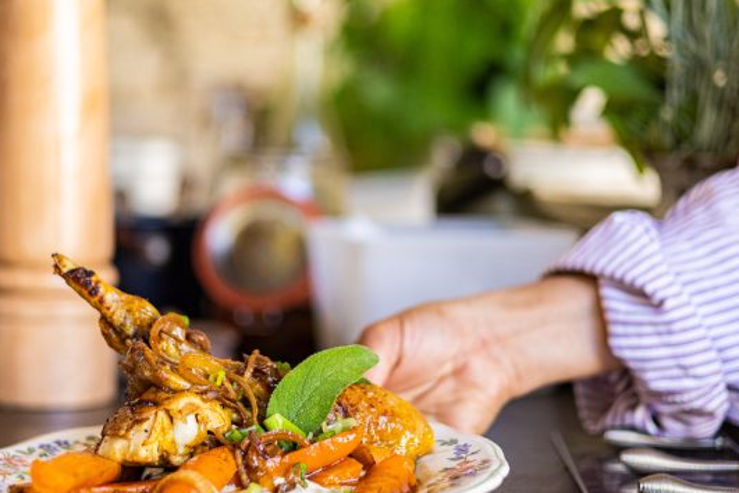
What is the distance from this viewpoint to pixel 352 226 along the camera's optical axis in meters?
1.59

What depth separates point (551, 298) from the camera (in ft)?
3.42

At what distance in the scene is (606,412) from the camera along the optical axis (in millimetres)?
1060

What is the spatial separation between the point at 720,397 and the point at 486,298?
188 millimetres

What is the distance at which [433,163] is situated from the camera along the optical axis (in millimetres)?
3184

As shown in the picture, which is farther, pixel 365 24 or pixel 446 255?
pixel 365 24

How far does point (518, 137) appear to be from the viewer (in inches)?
103

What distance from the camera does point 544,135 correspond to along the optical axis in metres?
3.27

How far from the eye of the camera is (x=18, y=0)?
111cm

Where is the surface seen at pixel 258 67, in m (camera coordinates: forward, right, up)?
(5.80, -0.49, 0.79)

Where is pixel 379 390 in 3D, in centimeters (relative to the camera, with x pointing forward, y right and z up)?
(77, 1, -8)

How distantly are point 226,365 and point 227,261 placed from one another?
0.89 meters

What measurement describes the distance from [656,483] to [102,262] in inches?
22.4

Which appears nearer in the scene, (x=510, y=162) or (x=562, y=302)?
(x=562, y=302)

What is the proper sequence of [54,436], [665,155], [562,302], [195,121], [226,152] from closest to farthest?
[54,436] → [562,302] → [665,155] → [226,152] → [195,121]

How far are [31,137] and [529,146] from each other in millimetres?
2096

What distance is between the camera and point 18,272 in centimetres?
110

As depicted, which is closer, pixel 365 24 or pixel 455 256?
pixel 455 256

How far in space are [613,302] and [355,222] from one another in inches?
27.3

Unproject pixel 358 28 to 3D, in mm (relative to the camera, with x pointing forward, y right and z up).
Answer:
(3204, -27, 528)

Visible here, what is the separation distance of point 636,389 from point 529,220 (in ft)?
3.03

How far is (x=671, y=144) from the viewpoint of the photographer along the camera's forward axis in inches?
52.3

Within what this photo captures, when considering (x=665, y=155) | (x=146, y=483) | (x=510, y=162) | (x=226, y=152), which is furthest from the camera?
(x=510, y=162)
